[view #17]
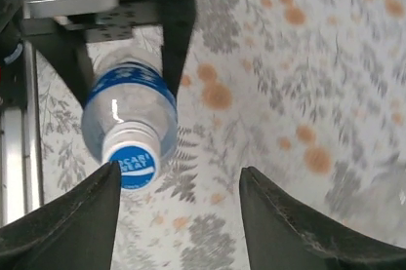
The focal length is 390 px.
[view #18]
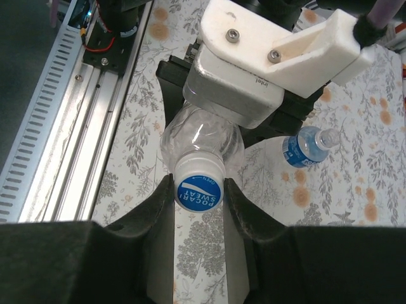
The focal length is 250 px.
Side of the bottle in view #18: right.
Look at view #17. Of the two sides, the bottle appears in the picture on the left.
